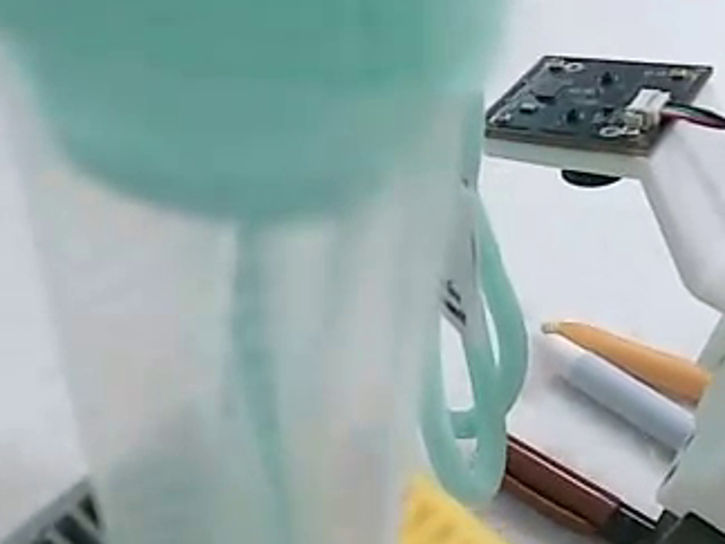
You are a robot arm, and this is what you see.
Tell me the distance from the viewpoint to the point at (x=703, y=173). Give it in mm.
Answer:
approx. 212 mm
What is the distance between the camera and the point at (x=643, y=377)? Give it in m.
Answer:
approx. 0.314 m
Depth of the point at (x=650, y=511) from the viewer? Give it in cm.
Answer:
approx. 28.6 cm
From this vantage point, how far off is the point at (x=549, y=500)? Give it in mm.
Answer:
approx. 283 mm
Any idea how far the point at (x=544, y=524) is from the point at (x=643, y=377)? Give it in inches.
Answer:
approx. 2.4 in
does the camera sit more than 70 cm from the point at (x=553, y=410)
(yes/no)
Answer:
no
